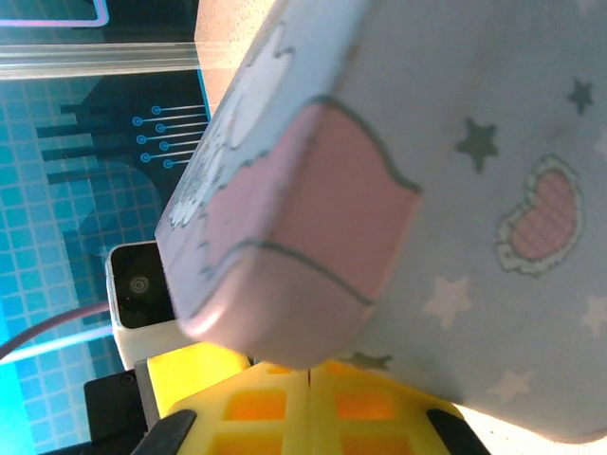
depth from camera for point 174,390
Give it in centimetres. Round it. Use a full sentence.
Looking through the camera, point 174,390 is about 11 cm away.
What's the depth of point 150,224 in this frame? Give it in centimetres. Round it. Use a full sentence.
The depth at point 150,224 is 72 cm.
How far off is point 31,263 from whoever took this picture? Give it in centimetres. Round it. Use a full sentence.
Point 31,263 lies at roughly 64 cm from the camera.
what is distance of point 122,433 to the camera
Give it in centimetres. Round it. Use a full sentence.
In camera coordinates, point 122,433 has a depth of 15 cm.
Judging from the image, how far is point 31,263 from point 150,224? Give it in centimetres. Round it. Use a full sentence.
The vector from point 31,263 to point 150,224 has a length of 20 cm.
Say the depth of point 18,126. Give it in centimetres. Round it. Use a full sentence.
From where the picture was taken, point 18,126 is about 65 cm away.
Can you estimate how far point 174,390 is from point 18,126? Give it in centimetres. Round it. Use a full sentence.
The estimated distance from point 174,390 to point 18,126 is 75 cm.
What's the range from the camera to point 210,395? Give it in centimetres. Round it. Use a full sentence.
Point 210,395 is at a depth of 7 cm.
